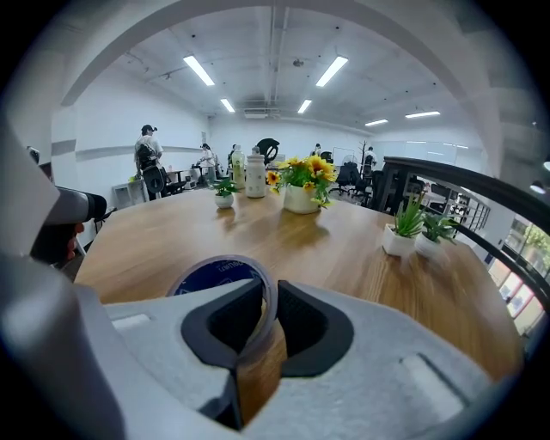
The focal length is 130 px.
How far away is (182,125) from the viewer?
3.237 metres

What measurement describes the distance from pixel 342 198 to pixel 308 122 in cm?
351.6

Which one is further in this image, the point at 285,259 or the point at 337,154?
the point at 337,154

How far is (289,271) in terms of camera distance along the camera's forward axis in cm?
18.1

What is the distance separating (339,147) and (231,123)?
4.530 meters

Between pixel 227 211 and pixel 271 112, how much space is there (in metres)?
5.871

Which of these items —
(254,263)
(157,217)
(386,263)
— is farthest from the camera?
(157,217)

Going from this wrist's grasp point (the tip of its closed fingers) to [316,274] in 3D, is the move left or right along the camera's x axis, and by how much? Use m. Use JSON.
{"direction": "right", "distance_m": 0.070}

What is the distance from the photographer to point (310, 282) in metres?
0.163

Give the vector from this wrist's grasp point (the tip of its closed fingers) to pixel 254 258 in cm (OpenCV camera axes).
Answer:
(-2.3, 1.1, 9.9)

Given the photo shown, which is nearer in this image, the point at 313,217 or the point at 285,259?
the point at 285,259

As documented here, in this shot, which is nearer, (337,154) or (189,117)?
(189,117)

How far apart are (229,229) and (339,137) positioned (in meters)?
6.131

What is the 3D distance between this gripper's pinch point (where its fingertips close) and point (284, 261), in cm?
9.7

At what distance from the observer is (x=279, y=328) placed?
11.2cm

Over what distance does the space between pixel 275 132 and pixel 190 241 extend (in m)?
5.693

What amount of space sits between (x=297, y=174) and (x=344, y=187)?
4627 mm

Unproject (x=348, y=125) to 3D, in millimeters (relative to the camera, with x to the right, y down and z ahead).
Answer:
(3132, -3892, 4287)

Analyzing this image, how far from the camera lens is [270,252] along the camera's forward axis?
0.220 m

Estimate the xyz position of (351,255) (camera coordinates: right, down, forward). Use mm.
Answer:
(140, 66, 210)

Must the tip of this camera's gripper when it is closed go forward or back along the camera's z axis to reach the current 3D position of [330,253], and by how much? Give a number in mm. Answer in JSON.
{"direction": "forward", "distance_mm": 111}

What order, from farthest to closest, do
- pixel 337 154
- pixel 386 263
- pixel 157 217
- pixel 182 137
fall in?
pixel 337 154
pixel 182 137
pixel 157 217
pixel 386 263

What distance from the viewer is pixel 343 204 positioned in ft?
1.506

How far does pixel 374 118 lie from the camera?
3632 mm

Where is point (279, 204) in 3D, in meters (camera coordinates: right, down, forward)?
(0.022, -0.052, 0.444)

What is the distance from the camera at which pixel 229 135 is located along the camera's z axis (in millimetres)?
4665

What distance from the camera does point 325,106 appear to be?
3829mm
